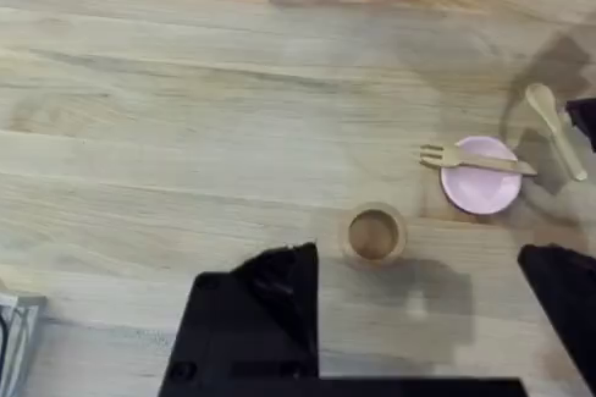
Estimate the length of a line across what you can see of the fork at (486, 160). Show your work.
Actual size ≈ 10.5 cm
Opposite edges: (420, 155), (528, 164)
Size in the image = √((528 - 420)² + (164 - 155)²) = 108 px
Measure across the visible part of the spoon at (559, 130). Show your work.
Actual size ≈ 10.9 cm
Opposite edges: (532, 84), (587, 176)
Size in the image = √((587 - 532)² + (176 - 84)²) = 107 px
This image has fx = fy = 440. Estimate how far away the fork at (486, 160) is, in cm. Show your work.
Depth = focal length · actual size / size in the image = 440 · 10.5 / 108 = 42.8 cm
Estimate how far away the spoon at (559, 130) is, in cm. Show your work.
Depth = focal length · actual size / size in the image = 440 · 10.9 / 107 = 44.8 cm
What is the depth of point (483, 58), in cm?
47.2
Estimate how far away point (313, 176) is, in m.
0.455
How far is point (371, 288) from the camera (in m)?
0.437
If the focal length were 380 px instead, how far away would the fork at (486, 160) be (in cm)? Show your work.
Depth = focal length · actual size / size in the image = 380 · 10.5 / 108 = 36.9 cm
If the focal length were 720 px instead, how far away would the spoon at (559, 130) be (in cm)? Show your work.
Depth = focal length · actual size / size in the image = 720 · 10.9 / 107 = 73.3 cm
